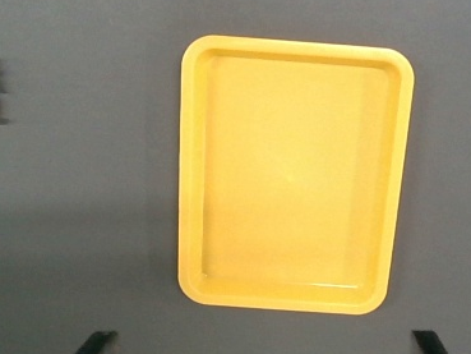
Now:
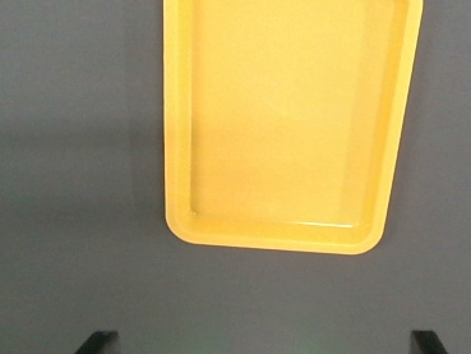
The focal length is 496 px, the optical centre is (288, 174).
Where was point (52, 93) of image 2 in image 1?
[78, 163]
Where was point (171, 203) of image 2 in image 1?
[184, 265]
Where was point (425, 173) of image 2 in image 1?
[425, 234]
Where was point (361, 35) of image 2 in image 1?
[360, 107]
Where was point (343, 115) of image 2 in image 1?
[346, 180]
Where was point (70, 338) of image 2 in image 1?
out of view
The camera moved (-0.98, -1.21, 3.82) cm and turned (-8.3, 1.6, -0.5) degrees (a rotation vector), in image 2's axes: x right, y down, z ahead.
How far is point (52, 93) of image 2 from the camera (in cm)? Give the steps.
In image 1: (78, 163)
Lens distortion: small
Corrected for the turn = (78, 163) rotated by (8.3, -1.6, 0.5) degrees = (59, 88)
Parallax in x = 59 - 52 = 7 px, too small to triangulate
Estimated depth: about 56.9 cm
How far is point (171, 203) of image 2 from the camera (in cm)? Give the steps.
In image 1: (184, 265)
Lens distortion: small
Corrected for the turn = (184, 265) rotated by (8.3, -1.6, 0.5) degrees = (171, 192)
Parallax in y = 192 - 203 = -11 px
Pixels from centre = 192 - 174 = 18 px
Depth = (focal length * move down - pixels from centre * move ahead) / parallax = (496 * (-1.21) - 18 * 3.82) / (-11) = (-600.16 - 68.76) / (-11) = -668.92 / (-11) = 60.8 cm
